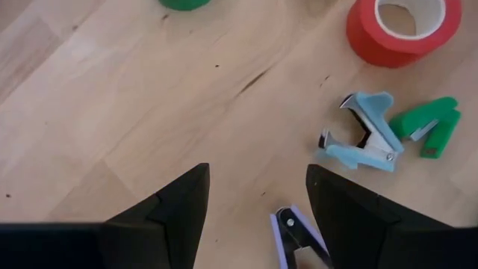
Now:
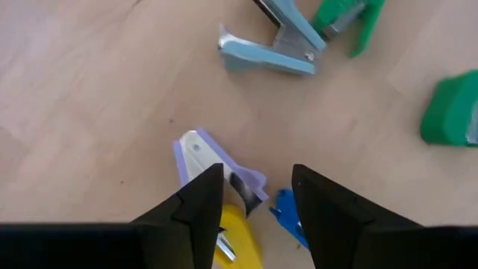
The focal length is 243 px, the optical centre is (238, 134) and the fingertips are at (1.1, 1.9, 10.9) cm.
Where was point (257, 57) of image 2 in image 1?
[352, 159]
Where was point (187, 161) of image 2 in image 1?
[282, 233]
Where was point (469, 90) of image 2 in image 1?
out of view
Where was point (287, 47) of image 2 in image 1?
[375, 150]
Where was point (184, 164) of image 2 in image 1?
[280, 235]
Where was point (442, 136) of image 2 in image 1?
out of view
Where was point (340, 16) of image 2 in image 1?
[419, 129]
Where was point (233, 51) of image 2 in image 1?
[336, 154]
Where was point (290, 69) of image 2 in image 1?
[375, 167]
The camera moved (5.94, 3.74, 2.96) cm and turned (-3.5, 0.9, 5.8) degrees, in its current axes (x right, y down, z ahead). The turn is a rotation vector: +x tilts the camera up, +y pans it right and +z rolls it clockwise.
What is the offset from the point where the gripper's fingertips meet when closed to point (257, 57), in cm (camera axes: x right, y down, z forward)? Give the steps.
Match in image 1: (352, 159)
Lens distortion: small
Without the rotation = (352, 159) rotated by (3.5, -0.9, -5.8) degrees = (348, 133)
Parallax in x = 348 − 257 = 91 px
Pixels from centre = 348 − 238 = 110 px
Depth = (focal length × move right − pixels from centre × move ahead) ÷ parallax = (243 × 5.94 − 110 × 2.96) ÷ 91 = (1443.42 − 325.6) ÷ 91 = 1117.82 ÷ 91 = 12.3 cm
Right of the camera = (x − centre x) × depth ÷ focal length = (257 − 238) × 12.3 ÷ 243 = 1.0 cm
Down from the camera = (y − centre y) × depth ÷ focal length = (57 − 134) × 12.3 ÷ 243 = -3.9 cm
From the fingertips = (right, down, depth) − fingertips = (1.0, -3.9, 12.3) − (1.1, 1.9, 10.9) = (-0.1, -5.8, 1.4) cm
Between the fingers? no
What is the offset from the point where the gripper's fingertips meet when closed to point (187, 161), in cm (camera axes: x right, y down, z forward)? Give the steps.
Match in image 1: (282, 233)
Lens distortion: small
Without the rotation = (282, 233) rotated by (3.5, -0.9, -5.8) degrees = (286, 211)
Parallax in x = 286 − 187 = 99 px
Pixels from centre = 286 − 238 = 48 px
Depth = (focal length × move right − pixels from centre × move ahead) ÷ parallax = (243 × 5.94 − 48 × 2.96) ÷ 99 = (1443.42 − 142.08) ÷ 99 = 1301.34 ÷ 99 = 13.1 cm
Right of the camera = (x − centre x) × depth ÷ focal length = (187 − 238) × 13.1 ÷ 243 = -2.7 cm
Down from the camera = (y − centre y) × depth ÷ focal length = (161 − 134) × 13.1 ÷ 243 = 1.5 cm
From the fingertips = (right, down, depth) − fingertips = (-2.7, 1.5, 13.1) − (1.1, 1.9, 10.9) = (-3.8, -0.4, 2.2) cm
Between the fingers? no
